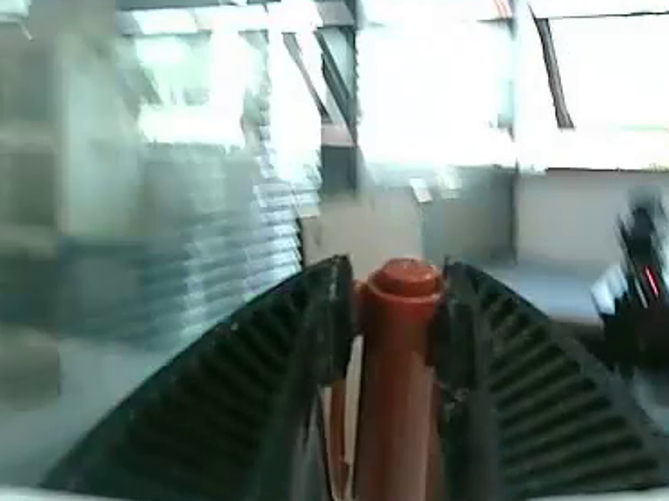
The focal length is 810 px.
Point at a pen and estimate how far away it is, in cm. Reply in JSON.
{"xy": [403, 364], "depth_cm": 12.9}
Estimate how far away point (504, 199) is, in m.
2.208
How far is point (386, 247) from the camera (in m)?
1.531
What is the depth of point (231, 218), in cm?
123.6
